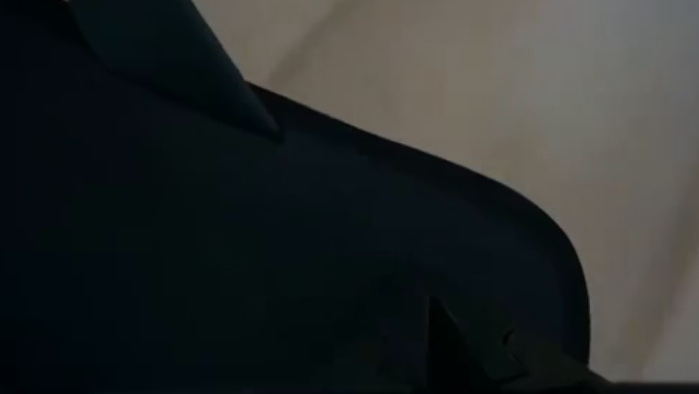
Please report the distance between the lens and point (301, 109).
Roughly 0.127 m.
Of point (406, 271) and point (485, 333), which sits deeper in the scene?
My answer is point (406, 271).
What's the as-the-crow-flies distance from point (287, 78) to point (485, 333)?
Estimated: 0.088 m.
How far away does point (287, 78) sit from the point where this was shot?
Its depth is about 0.128 m.
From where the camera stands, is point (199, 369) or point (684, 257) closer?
The closer one is point (199, 369).
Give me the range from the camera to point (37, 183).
Somewhere near 0.112 m.
